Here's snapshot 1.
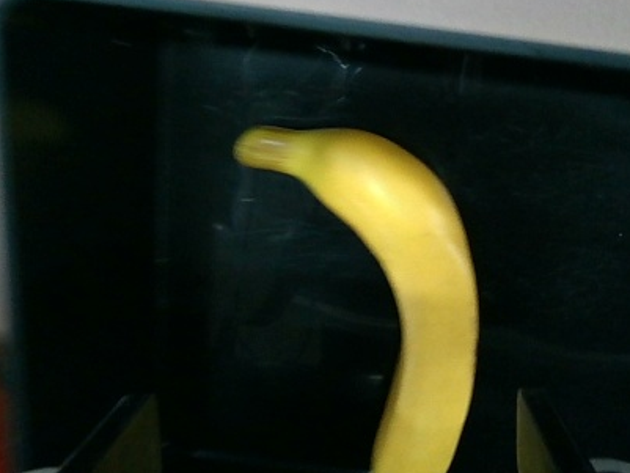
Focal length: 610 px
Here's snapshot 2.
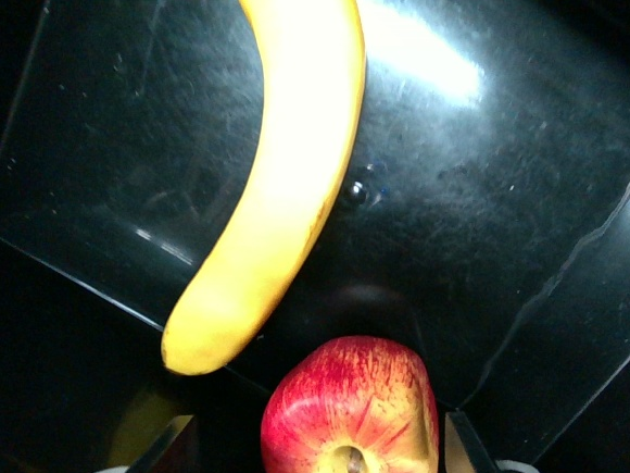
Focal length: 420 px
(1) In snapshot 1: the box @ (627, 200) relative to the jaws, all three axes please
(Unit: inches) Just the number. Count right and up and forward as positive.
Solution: (4.6, 1.7, 4.1)
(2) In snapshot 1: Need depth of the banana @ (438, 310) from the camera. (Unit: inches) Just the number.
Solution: 9.3
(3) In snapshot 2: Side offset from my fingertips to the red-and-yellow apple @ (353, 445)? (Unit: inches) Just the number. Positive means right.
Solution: 0.4
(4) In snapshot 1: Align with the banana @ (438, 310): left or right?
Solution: right
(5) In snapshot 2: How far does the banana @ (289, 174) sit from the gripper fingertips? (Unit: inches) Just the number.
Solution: 3.8
